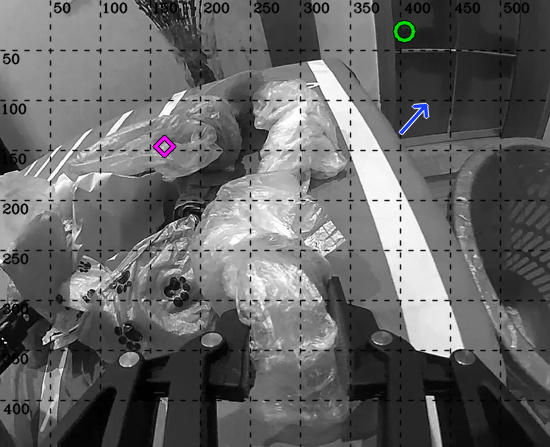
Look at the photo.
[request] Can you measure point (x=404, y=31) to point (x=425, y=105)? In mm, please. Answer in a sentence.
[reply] The distance is about 429 mm.
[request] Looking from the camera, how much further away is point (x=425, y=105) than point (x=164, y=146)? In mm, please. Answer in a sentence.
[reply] I'd say 1025 mm.
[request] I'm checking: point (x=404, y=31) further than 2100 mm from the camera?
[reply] no
